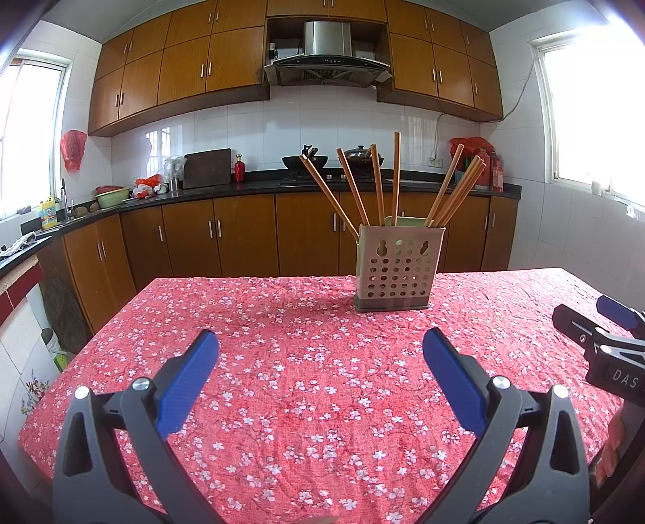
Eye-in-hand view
- Give the 3D distance separating the spot at pixel 356,181 and the spot at pixel 174,258. Answer in a sentence.
- Measured point to point, the spot at pixel 356,181 and the spot at pixel 174,258 are 129 centimetres apart.
- What is the depth value of the spot at pixel 368,153? Answer in a sentence.
- The camera is separated from the spot at pixel 368,153 by 151 centimetres.
- Quick one: depth of the spot at pixel 361,456? Answer in a sentence.
- The distance from the camera to the spot at pixel 361,456 is 16 centimetres.
- What's the depth to the spot at pixel 287,331? Answer in a sentence.
- The distance between the lens and the spot at pixel 287,331 is 34 centimetres.
- Compare the depth of the spot at pixel 174,258 and the spot at pixel 331,116. Which is farther? Answer in a sentence.
- Comparing how far the spot at pixel 174,258 and the spot at pixel 331,116 are from the camera, the farther is the spot at pixel 331,116.
